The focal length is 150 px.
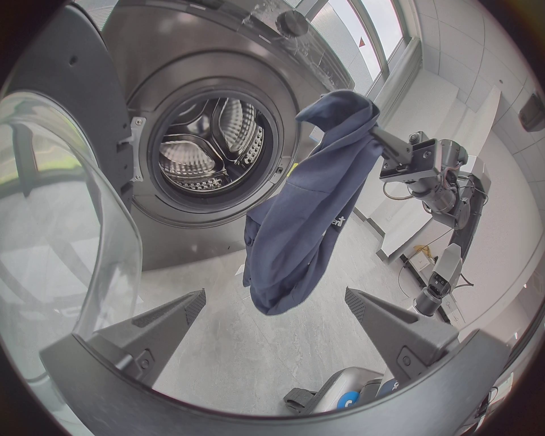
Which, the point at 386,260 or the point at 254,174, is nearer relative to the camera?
the point at 254,174

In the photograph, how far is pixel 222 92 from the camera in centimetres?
20.9

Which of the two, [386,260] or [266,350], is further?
[386,260]

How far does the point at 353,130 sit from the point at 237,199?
1.215 ft

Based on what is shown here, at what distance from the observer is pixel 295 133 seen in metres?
0.376

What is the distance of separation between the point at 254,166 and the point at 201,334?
1.957 feet

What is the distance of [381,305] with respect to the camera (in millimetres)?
61

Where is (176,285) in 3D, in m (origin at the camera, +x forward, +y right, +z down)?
(0.467, -0.362, 0.257)

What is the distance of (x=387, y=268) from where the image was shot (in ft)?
4.853

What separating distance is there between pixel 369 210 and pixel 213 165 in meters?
2.307

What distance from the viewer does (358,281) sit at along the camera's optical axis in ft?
3.325

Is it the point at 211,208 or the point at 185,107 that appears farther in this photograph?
the point at 211,208

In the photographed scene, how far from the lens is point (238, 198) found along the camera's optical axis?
0.448 meters

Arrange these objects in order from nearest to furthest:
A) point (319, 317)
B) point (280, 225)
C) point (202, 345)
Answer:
point (280, 225)
point (202, 345)
point (319, 317)

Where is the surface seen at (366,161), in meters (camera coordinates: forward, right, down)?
(0.151, 0.112, -0.067)

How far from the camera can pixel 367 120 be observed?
5.34 inches

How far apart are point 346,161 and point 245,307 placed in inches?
24.05

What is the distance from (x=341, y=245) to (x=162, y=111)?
1445mm

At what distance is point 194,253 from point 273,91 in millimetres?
572

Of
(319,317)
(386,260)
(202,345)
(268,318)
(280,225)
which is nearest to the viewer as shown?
(280,225)

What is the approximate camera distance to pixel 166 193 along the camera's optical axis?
296 mm

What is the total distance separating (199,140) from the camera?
49.2 cm

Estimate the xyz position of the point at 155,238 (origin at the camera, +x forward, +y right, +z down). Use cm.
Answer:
(35.7, -33.8, 6.1)
